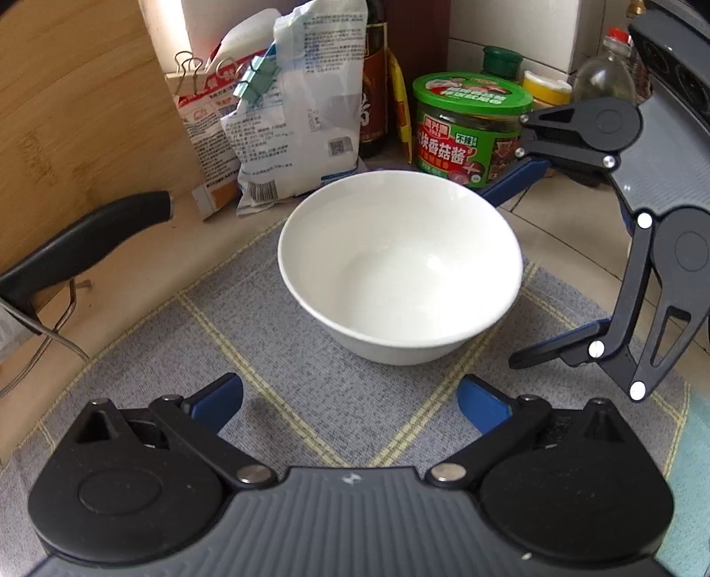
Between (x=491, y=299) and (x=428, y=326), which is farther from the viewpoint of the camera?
(x=428, y=326)

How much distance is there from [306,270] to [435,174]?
0.531ft

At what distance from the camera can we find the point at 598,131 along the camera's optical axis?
0.123m

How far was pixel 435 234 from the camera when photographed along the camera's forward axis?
0.181 m

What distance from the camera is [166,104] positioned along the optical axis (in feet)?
0.509

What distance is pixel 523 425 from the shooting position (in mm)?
80

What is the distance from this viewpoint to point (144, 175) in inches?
6.40

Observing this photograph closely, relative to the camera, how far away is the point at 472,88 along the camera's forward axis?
0.711 feet

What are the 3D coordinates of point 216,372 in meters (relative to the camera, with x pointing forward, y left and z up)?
(0.165, 0.073, -0.040)

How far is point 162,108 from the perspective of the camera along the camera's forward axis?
6.07 inches

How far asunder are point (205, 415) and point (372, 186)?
0.141 m

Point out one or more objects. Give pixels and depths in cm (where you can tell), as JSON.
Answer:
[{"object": "grey checked mat", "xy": [249, 346], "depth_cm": 17.4}, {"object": "white bowl", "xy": [400, 266], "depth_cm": 19.0}, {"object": "green-lidded jar", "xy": [471, 133], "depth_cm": 21.1}, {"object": "wooden cutting board", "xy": [67, 111]}]

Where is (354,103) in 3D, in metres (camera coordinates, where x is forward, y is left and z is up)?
(0.213, -0.002, 0.144)

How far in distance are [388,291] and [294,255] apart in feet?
0.193

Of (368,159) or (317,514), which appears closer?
(317,514)

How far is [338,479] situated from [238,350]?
0.132 m

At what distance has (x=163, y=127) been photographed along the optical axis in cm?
15.9

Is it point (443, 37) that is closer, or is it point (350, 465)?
point (350, 465)
